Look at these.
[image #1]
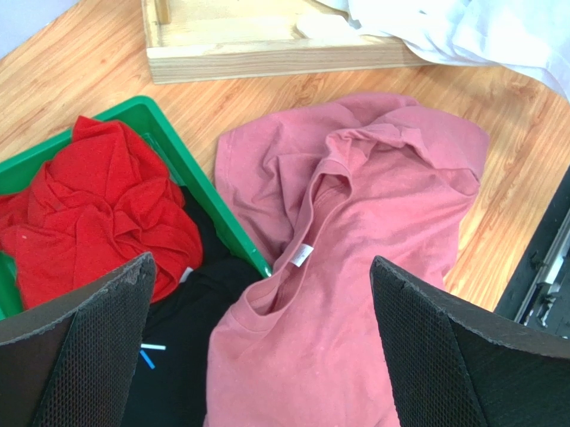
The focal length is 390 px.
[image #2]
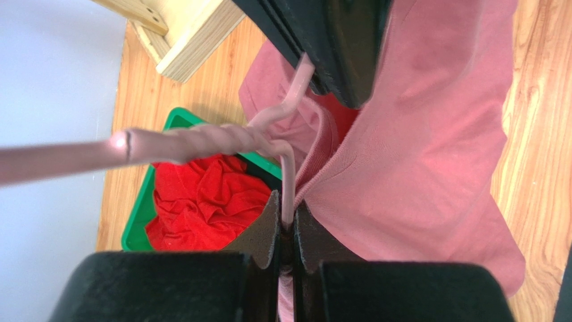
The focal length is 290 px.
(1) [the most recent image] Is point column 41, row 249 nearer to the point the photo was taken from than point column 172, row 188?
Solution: No
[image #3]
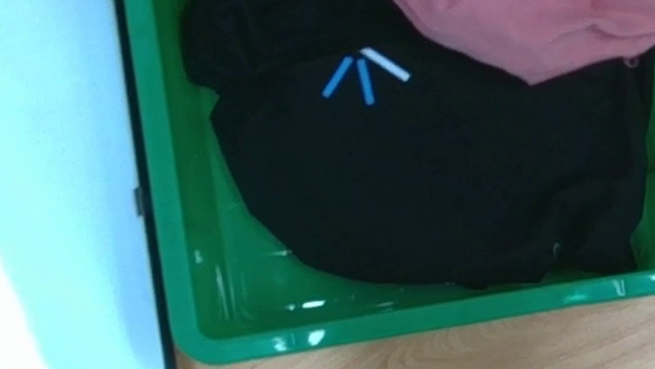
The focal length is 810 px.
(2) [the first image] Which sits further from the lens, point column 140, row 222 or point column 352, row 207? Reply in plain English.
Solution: Probably point column 352, row 207.
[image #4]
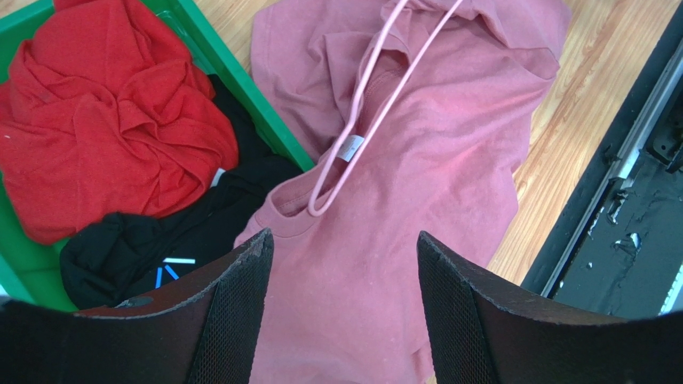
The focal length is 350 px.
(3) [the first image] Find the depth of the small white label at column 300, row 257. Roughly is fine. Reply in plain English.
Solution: The depth is 40 cm.
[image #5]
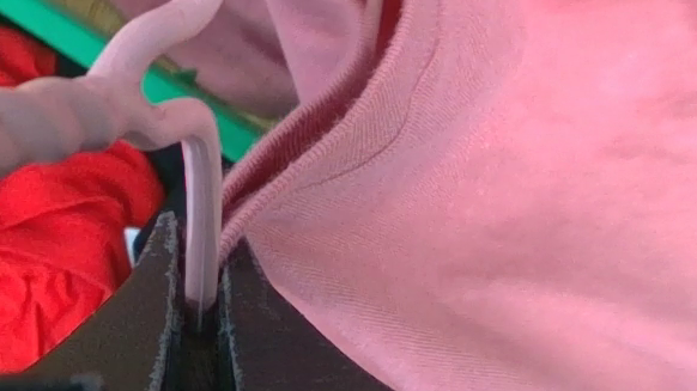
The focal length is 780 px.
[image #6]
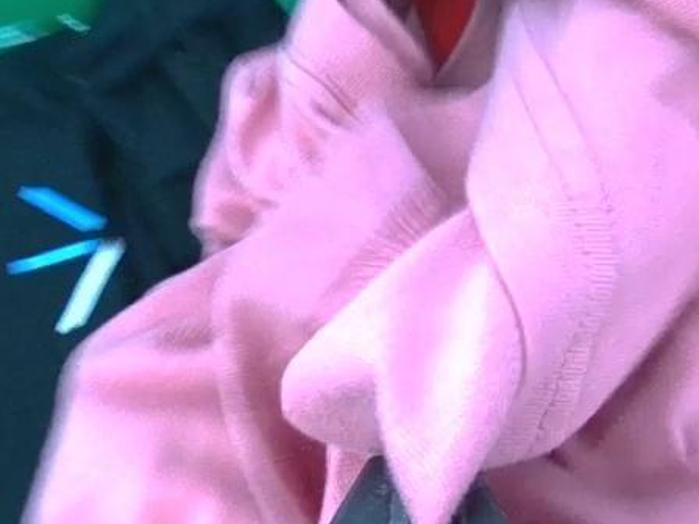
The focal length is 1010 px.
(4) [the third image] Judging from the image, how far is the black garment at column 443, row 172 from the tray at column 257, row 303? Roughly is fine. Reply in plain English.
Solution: It comes to 12 cm.
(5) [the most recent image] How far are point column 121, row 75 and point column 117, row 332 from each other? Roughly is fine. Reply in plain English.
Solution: Straight line: 8 cm.
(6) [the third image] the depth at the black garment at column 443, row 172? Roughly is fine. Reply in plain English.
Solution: Depth: 38 cm.
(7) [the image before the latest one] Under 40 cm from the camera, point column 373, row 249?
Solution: Yes
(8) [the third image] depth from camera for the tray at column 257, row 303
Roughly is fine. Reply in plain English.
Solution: That's 42 cm.
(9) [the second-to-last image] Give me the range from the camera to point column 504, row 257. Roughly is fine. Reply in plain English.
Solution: Close to 23 cm.
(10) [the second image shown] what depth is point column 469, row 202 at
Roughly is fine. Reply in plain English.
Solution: 28 cm, roughly.
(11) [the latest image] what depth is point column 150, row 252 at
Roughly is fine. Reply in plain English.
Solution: About 27 cm.
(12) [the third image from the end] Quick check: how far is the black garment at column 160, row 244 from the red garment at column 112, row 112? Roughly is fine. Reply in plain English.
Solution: 11 cm
